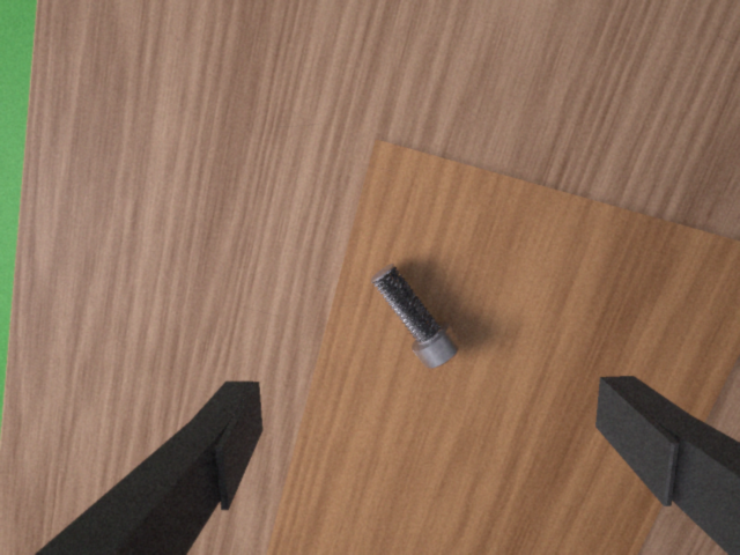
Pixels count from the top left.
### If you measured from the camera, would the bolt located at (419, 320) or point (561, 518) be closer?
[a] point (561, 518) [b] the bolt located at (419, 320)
[b]

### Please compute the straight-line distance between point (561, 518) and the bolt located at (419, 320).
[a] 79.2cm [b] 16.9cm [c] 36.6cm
[b]

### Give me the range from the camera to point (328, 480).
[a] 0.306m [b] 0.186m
[a]

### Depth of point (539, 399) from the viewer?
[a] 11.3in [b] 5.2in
[a]

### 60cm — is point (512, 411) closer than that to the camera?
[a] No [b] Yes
[b]

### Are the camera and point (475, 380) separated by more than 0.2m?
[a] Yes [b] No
[a]

